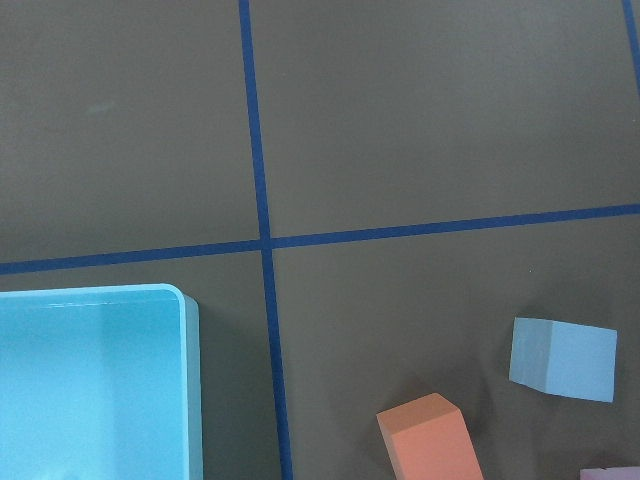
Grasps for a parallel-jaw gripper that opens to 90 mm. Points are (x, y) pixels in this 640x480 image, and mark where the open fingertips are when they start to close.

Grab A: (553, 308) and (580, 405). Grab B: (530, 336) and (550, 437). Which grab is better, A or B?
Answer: A

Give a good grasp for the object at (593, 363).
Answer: [[555, 400], [565, 313]]

